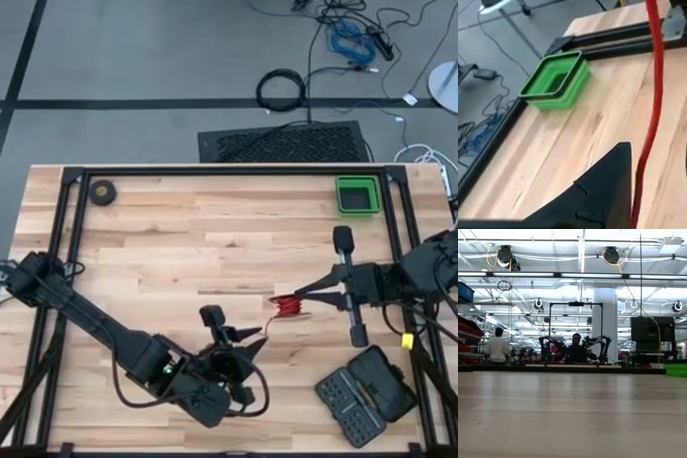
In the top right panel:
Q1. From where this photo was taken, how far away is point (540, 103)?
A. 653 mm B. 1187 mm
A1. A

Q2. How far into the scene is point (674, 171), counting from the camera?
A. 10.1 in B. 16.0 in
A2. B

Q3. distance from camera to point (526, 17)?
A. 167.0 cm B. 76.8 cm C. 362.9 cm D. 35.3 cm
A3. C

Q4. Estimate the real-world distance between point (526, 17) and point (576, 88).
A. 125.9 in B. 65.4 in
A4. A

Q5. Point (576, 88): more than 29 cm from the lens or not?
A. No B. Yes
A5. B

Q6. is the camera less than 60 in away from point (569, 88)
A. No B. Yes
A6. B

